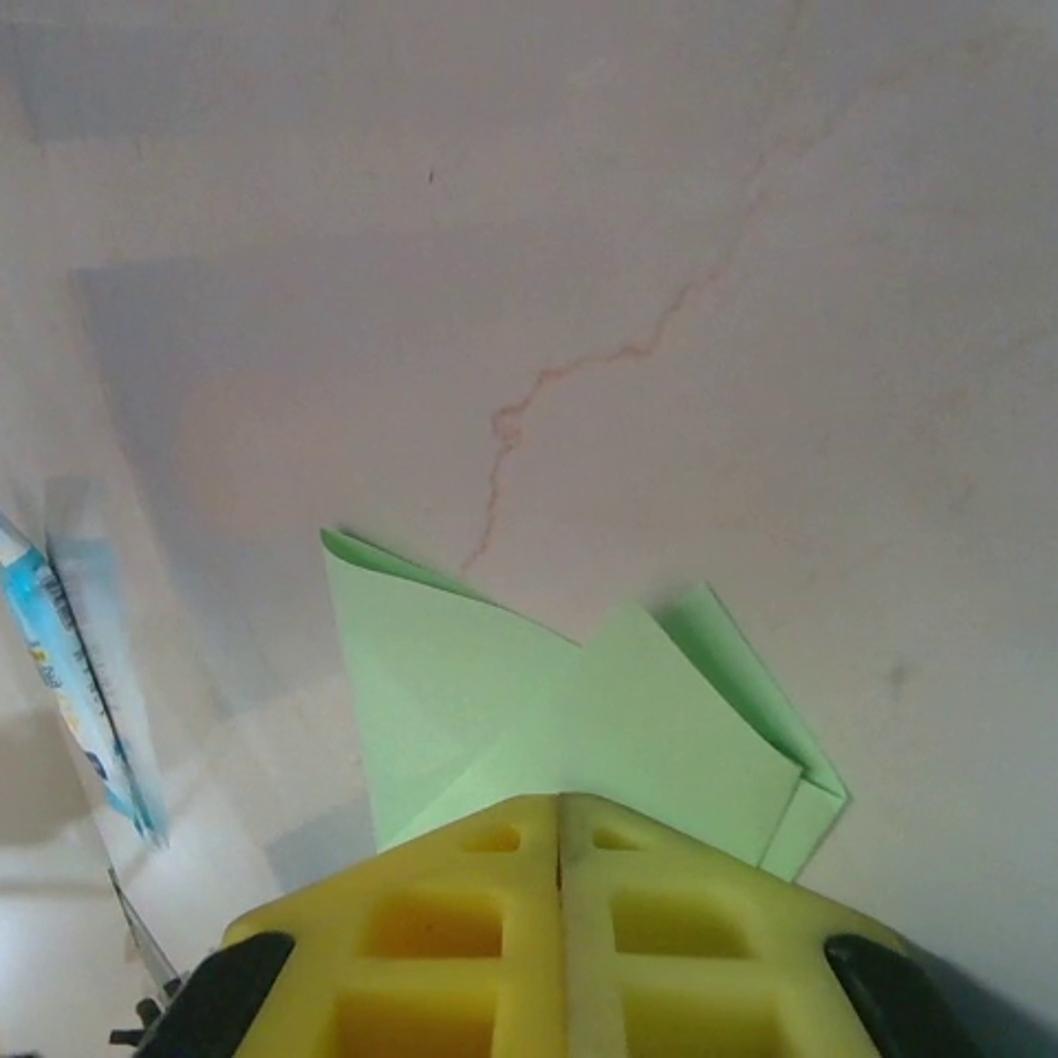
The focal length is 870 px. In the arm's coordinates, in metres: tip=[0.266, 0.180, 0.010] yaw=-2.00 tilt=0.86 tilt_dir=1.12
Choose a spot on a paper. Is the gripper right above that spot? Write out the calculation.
Paper: at (664, 717)
Spot straight below the gripper: (575, 829)
Error right in the image ≈ 0.012 m
Error up in the image ≈ 0.023 m
Image right, in the arm's axes = (cos(yaw), sin(yaw)) = (cos(-2.00), sin(-2.00)) = (-0.416, -0.909)
Image up, in the arm's axes = (-sin(yaw), cos(yaw)) = (0.909, -0.416)
Move = error right * image right + error up * image up = 0.012 * (-0.416, -0.909) + 0.023 * (0.909, -0.416) = (0.016, -0.020) m
Target = tip + move = (0.266, 0.180) + (0.016, -0.020) = (0.282, 0.160) m
Distance to move = sqrt(0.016^2 + (-0.020)^2) = 0.026 m
Lined up (within 0.02 m)? 0.026 >= 0.02, so no
